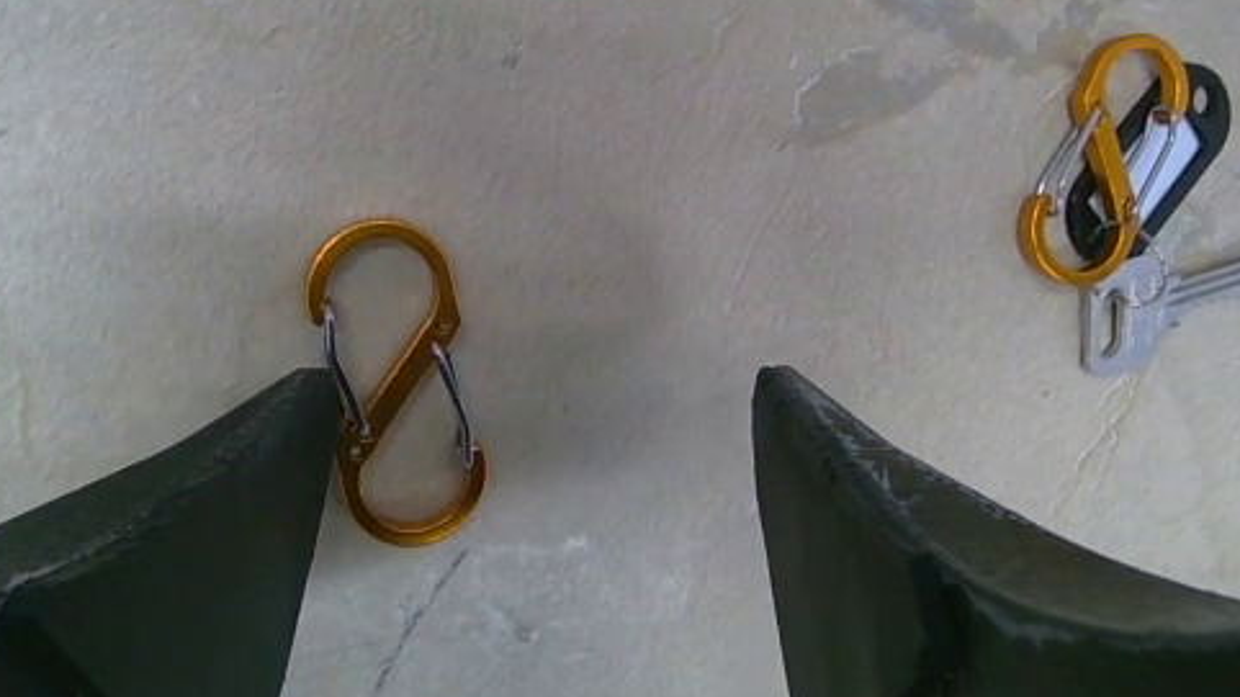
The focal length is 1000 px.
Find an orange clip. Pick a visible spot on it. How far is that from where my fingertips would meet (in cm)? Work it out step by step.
Where the fingertips would meet: pixel (541, 390), depth ≈ 14.8 cm
Orange clip: pixel (425, 353), depth ≈ 15.7 cm
Ahead = object depth − fingertip depth = 15.7 − 14.8 = 0.9 cm
Right of the fingertips ≈ -1.9 cm
Down from the fingertips ≈ -0.4 cm
Total distance = √(ahead² + right² + down²) = √(0.9² + (-1.9)² + (-0.4)²) = 2.1 cm
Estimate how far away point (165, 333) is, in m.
0.145
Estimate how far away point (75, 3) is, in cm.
13.7
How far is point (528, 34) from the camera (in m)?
0.158
